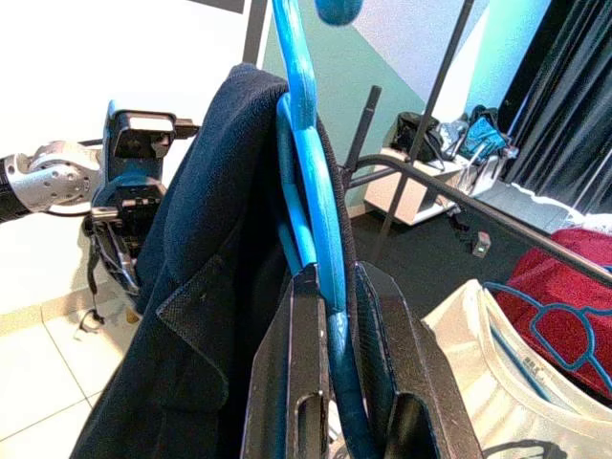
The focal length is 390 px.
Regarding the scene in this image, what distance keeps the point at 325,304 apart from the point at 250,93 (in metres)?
0.064

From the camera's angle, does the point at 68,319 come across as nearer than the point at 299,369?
No

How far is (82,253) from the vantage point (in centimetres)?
119.5

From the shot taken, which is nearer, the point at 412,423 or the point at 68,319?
the point at 412,423

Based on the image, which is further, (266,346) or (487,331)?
(487,331)

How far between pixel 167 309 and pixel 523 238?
18.40 inches

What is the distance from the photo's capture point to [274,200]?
0.119 m

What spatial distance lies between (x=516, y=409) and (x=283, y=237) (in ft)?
1.660

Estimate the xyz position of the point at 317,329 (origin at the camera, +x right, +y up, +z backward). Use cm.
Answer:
(0.3, -2.1, -7.4)

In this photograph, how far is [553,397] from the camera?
0.476 metres

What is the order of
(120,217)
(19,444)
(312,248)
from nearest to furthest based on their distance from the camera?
(312,248) → (120,217) → (19,444)

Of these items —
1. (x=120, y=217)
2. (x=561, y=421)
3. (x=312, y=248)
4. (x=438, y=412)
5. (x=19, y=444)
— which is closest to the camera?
(x=438, y=412)

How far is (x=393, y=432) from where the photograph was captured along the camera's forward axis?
0.065m

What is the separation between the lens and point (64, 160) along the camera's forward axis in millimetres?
345

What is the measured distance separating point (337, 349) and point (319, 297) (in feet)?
0.037

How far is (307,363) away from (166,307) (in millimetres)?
67

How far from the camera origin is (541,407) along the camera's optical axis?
0.457 m

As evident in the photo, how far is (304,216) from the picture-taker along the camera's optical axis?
4.04 inches

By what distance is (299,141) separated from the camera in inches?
3.64

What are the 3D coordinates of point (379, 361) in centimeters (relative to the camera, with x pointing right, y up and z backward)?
(1.4, -2.6, -7.1)

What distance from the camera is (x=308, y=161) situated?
88 mm

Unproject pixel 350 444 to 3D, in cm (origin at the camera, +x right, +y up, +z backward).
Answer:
(0.9, -4.1, -7.0)
